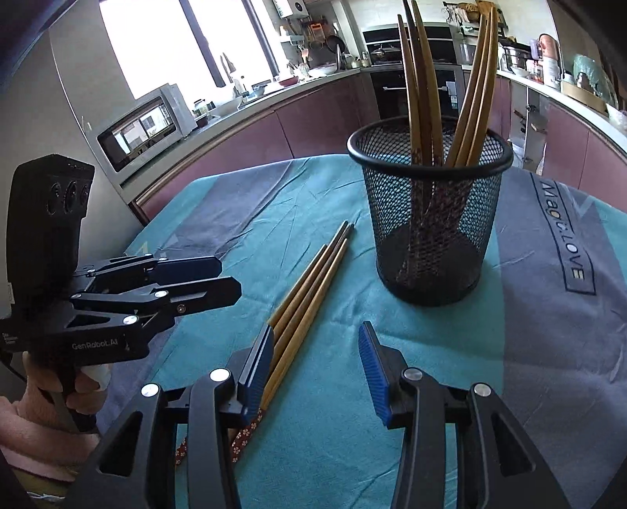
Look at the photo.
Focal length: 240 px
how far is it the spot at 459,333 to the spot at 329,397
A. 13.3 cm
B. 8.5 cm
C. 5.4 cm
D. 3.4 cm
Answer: B
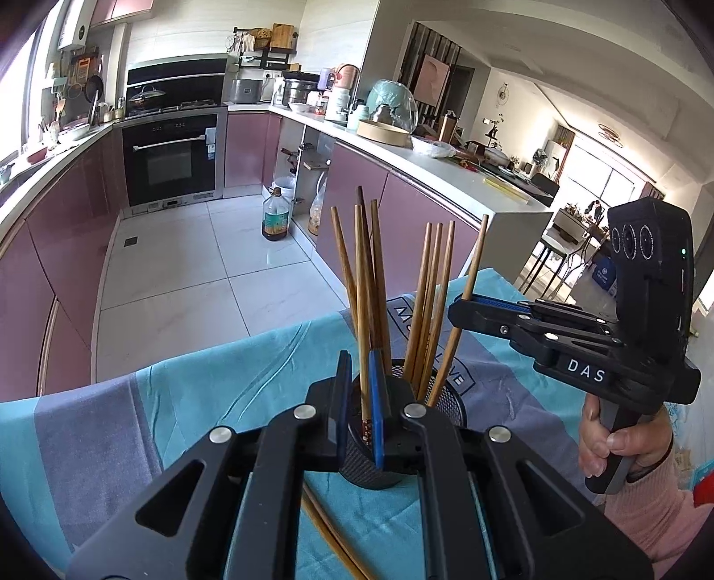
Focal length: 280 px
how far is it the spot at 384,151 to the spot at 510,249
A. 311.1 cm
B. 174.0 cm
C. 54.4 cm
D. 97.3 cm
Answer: C
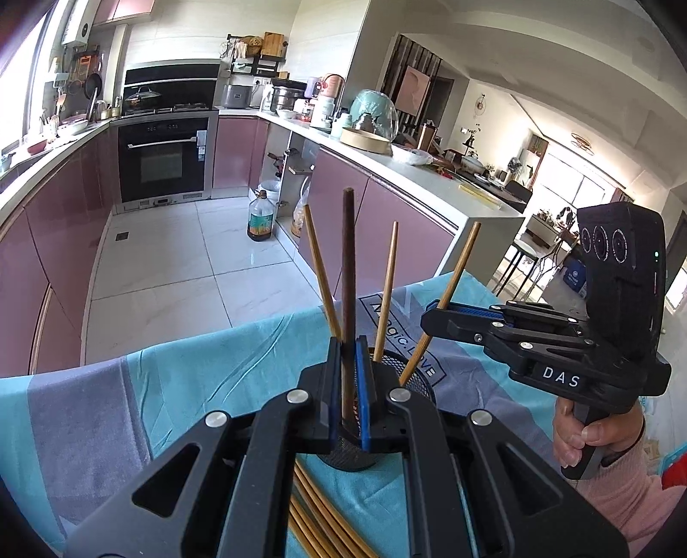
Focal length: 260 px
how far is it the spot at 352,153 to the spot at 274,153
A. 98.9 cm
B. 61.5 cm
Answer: A
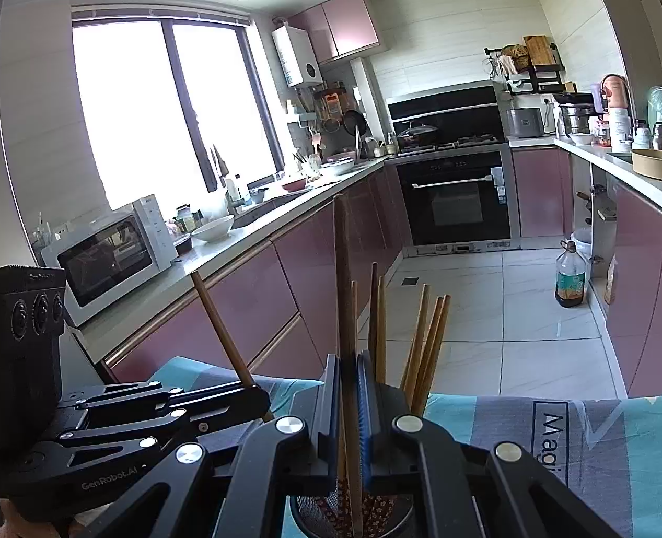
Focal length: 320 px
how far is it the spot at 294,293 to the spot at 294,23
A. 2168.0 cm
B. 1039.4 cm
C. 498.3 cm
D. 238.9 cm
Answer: D
